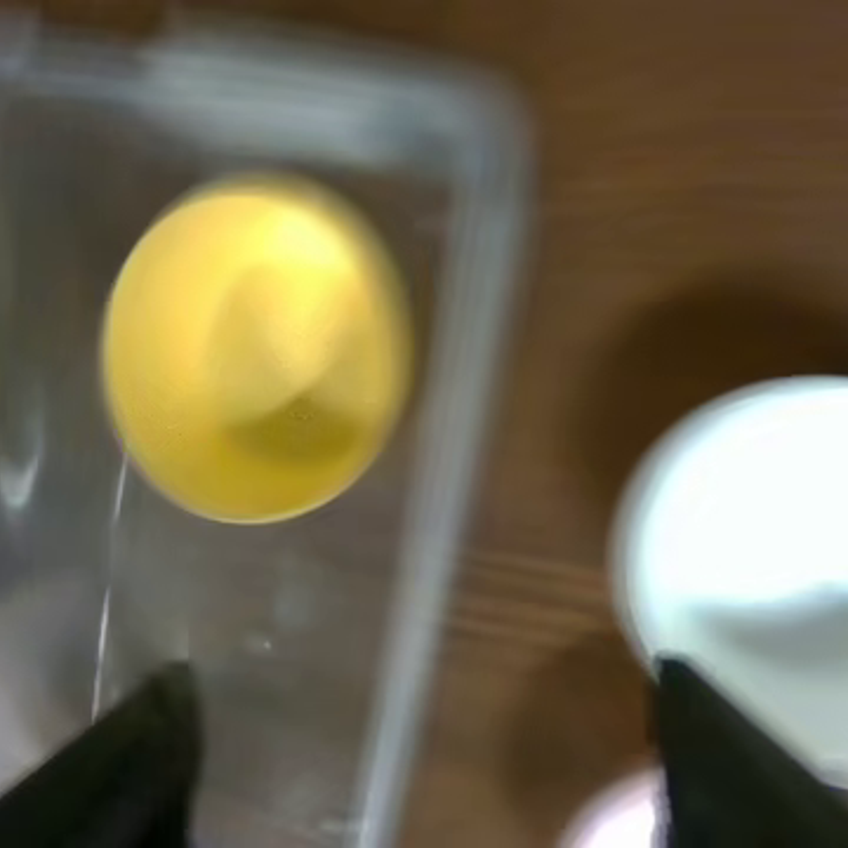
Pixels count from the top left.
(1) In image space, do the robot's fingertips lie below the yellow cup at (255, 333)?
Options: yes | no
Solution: yes
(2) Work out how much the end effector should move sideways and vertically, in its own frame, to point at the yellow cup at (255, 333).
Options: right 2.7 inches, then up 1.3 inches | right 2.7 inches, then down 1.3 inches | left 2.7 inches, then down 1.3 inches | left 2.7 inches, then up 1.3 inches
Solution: left 2.7 inches, then down 1.3 inches
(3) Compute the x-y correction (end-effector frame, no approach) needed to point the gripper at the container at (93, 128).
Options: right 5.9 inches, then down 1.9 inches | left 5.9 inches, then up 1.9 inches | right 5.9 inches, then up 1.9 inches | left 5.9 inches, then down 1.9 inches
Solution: left 5.9 inches, then up 1.9 inches
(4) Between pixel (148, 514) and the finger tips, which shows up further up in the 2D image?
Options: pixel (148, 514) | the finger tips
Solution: pixel (148, 514)
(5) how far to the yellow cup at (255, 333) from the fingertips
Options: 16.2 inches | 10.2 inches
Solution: 10.2 inches
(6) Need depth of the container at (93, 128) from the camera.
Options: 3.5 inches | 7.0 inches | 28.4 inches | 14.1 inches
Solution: 14.1 inches
